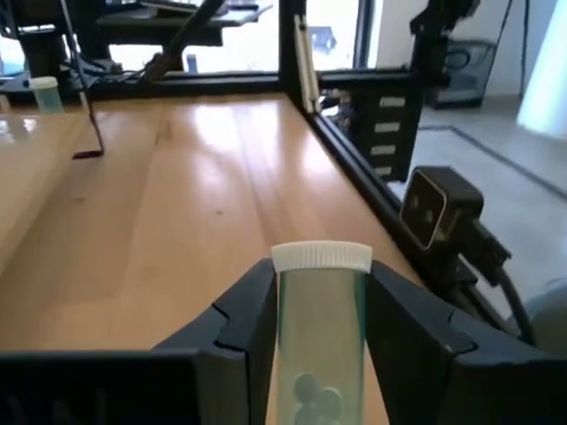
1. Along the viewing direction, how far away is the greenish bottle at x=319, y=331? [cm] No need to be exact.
9 cm, roughly.
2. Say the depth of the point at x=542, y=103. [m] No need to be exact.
Estimated at 3.01 m.
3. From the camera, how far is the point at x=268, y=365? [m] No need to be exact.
It's roughly 0.08 m from the lens.
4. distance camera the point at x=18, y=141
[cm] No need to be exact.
32 cm, roughly.
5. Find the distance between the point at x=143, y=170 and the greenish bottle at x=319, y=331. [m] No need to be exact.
That's roughly 0.33 m.
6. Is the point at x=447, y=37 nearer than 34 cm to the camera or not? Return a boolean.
false
